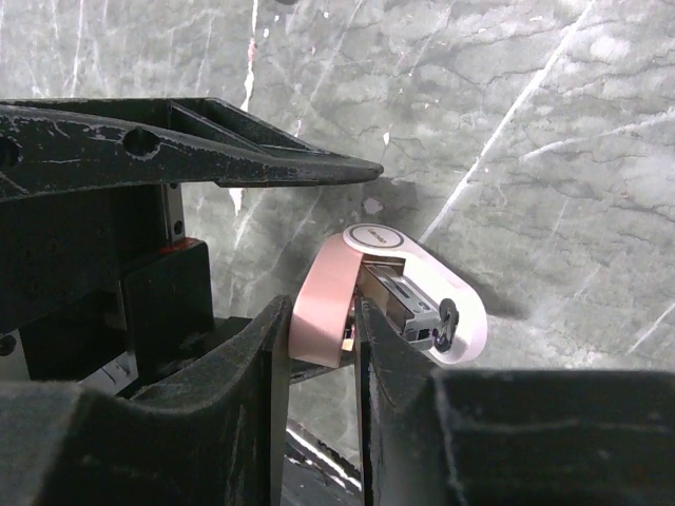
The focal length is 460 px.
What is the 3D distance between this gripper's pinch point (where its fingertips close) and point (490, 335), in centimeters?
6.8

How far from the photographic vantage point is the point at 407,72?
17.2 centimetres

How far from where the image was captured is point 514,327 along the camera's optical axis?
0.17 m

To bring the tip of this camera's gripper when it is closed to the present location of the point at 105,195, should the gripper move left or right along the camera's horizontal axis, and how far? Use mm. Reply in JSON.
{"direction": "left", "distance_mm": 72}

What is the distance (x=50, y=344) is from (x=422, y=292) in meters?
0.13

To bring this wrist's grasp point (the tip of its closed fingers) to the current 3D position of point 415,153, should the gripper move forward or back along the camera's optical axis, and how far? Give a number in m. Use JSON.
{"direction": "forward", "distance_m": 0.028}

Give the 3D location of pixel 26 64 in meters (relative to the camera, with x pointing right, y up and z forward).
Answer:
(-0.258, 0.156, 0.379)

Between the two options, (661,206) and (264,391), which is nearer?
(264,391)

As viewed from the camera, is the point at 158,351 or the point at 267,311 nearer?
the point at 267,311

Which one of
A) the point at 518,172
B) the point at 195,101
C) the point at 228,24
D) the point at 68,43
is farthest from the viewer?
the point at 68,43

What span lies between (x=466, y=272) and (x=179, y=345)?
0.399 ft

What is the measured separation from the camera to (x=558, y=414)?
32mm

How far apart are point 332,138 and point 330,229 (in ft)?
0.13

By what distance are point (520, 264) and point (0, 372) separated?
0.17m

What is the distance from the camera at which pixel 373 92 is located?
0.18 m

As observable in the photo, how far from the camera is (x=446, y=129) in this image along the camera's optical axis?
6.58 inches

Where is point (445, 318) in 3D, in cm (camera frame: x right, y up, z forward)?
(3.6, -2.2, 15.4)

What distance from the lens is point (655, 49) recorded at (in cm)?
12.5

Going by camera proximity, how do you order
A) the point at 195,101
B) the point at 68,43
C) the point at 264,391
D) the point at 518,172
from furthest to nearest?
the point at 68,43 → the point at 195,101 → the point at 518,172 → the point at 264,391

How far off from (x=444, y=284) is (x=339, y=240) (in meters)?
0.04

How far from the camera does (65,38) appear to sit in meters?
0.33

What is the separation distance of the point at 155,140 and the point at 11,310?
2.41 inches

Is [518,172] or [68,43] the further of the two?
[68,43]

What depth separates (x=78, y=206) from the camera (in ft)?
0.46

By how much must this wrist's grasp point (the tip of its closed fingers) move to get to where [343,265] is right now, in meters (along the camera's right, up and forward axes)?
(0.006, 0.014, 0.007)

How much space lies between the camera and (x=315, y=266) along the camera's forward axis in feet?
0.51

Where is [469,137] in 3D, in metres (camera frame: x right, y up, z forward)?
(0.047, 0.041, 0.163)
